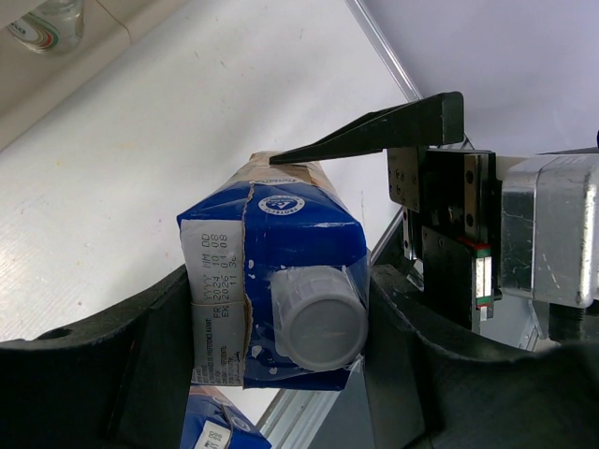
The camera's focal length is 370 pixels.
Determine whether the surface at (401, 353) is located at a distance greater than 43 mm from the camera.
Yep.
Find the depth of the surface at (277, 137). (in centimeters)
Around 53.4 cm.
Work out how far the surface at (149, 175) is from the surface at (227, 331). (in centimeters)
The distance is about 36.4 cm.
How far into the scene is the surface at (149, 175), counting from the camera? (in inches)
Somewhere near 17.2 in.
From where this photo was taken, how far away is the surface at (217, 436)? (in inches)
I'd estimate 9.4 in.
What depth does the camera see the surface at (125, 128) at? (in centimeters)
The depth is 42.4 cm.
